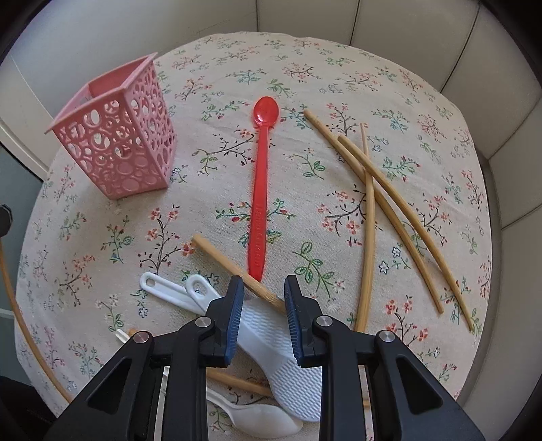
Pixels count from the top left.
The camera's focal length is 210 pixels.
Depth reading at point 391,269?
Approximately 139 mm
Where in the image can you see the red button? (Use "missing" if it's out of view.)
missing
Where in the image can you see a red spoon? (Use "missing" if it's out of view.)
261,183
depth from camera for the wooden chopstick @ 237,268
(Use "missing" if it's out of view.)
Approximately 139 mm
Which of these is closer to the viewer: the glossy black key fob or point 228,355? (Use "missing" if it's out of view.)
missing
